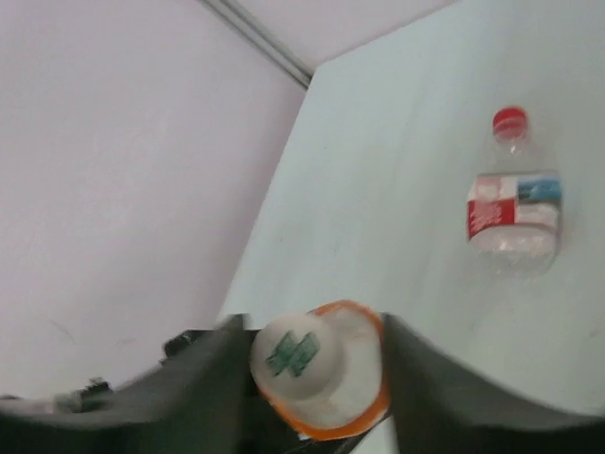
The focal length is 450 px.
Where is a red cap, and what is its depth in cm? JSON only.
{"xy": [510, 118], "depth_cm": 43.2}
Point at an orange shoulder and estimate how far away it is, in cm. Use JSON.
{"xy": [356, 409], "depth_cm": 18.4}
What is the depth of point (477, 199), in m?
0.408
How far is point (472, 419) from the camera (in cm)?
6.5
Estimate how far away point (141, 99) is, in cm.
73.5
